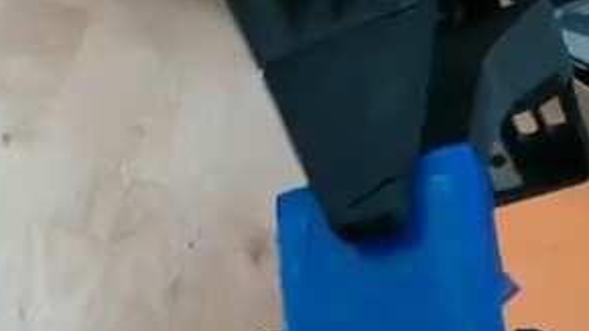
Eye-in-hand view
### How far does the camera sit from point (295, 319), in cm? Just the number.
10.0

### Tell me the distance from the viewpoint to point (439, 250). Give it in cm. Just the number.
9.7

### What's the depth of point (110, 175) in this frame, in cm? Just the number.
32.7

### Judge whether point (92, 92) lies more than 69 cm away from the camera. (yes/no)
No

